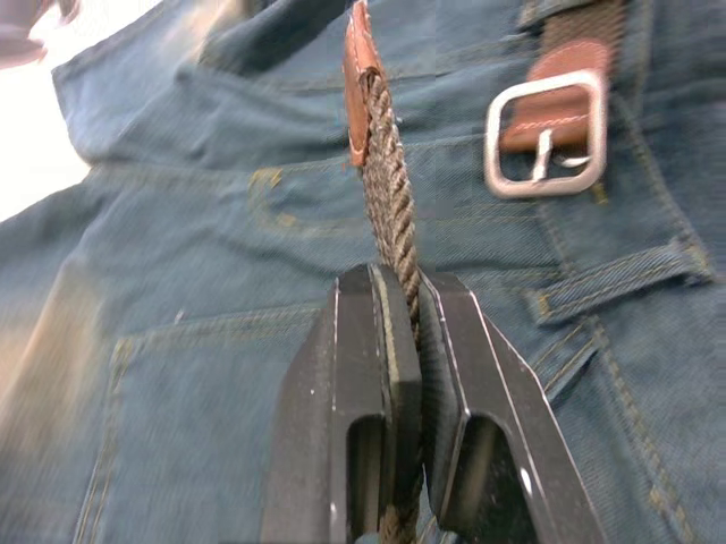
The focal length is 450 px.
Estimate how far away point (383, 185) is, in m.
0.090
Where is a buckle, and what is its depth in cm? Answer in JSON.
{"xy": [542, 186], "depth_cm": 16.9}
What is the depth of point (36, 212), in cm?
32.3
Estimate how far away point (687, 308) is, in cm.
13.2
